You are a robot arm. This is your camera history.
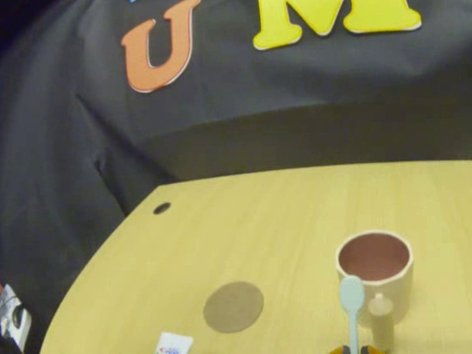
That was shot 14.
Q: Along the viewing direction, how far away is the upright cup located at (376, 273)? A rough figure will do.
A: 26 centimetres
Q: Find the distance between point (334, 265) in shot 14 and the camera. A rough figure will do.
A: 35 centimetres
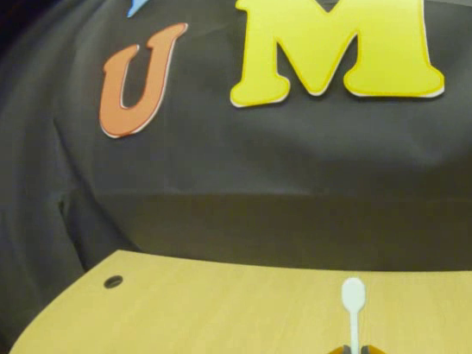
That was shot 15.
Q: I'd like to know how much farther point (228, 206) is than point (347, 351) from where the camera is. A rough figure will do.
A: 41 centimetres
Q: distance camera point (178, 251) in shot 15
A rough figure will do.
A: 63 centimetres
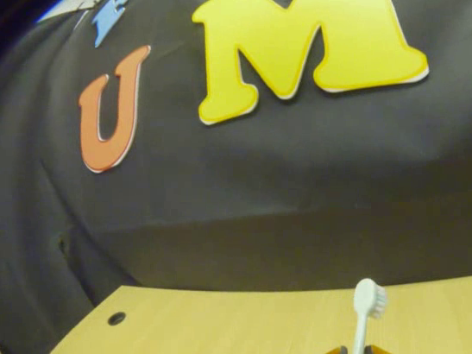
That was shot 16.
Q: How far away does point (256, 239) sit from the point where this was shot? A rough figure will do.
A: 44 centimetres
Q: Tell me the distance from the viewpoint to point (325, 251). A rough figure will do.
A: 39 centimetres
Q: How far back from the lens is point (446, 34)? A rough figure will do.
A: 24 centimetres
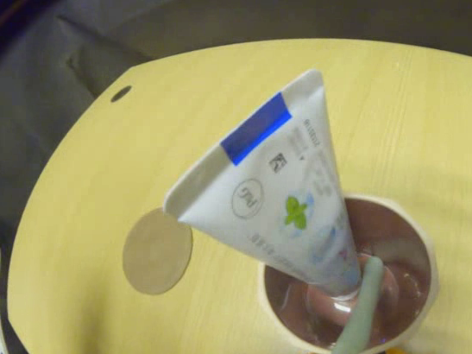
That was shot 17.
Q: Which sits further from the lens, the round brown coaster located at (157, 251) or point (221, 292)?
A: the round brown coaster located at (157, 251)
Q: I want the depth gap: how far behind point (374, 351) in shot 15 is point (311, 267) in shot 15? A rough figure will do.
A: 39 centimetres
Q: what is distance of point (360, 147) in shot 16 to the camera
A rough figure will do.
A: 33 centimetres
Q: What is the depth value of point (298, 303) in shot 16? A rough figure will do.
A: 41 centimetres
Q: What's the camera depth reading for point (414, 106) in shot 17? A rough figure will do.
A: 26 centimetres
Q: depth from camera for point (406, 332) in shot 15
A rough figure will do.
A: 26 centimetres
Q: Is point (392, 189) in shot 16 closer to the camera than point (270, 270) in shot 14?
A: yep
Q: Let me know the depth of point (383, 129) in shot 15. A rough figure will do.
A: 36 centimetres
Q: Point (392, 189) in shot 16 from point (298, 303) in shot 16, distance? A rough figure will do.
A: 26 centimetres
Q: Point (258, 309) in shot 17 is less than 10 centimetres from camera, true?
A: nope
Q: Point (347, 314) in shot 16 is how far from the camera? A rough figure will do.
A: 34 centimetres
